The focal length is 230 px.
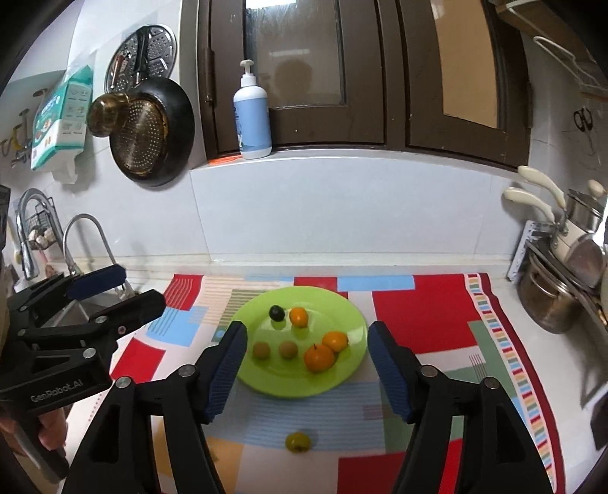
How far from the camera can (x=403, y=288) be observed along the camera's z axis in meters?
0.426

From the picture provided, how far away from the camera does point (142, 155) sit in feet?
1.038

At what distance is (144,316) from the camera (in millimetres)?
109

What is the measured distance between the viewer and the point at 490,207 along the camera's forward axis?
0.362 metres

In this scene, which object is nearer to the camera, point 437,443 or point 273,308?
point 437,443

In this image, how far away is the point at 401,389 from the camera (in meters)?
0.072

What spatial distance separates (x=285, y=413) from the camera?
0.249 metres

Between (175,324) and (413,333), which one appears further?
(175,324)

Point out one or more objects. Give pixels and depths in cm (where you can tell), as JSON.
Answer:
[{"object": "green plate", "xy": [353, 315], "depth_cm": 36.5}, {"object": "rack", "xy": [520, 250]}, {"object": "yellow-green fruit", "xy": [297, 441], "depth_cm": 19.7}]

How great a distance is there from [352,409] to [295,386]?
0.079 m

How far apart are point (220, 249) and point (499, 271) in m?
0.643

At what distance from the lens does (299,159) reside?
1.179 feet

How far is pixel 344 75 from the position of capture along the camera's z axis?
324 millimetres

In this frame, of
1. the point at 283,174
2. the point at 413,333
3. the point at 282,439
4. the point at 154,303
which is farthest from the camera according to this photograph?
the point at 283,174

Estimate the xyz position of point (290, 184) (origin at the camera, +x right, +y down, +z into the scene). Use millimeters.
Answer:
(-29, -132, 384)

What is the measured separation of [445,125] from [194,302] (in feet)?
2.036

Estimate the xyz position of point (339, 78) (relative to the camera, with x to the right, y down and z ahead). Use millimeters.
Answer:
(60, -348, 341)

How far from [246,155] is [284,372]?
1.167 feet
